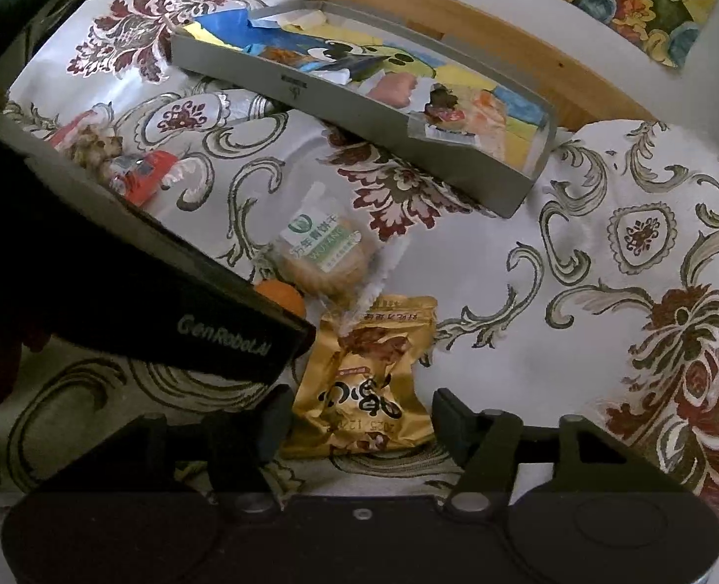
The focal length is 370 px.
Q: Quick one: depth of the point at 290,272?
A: 19.2 cm
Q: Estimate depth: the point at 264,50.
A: 27.5 cm
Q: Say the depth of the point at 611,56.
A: 34.4 cm
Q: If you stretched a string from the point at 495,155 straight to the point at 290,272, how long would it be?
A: 15.5 cm
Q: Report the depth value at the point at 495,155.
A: 22.6 cm
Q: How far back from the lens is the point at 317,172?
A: 23.6 cm
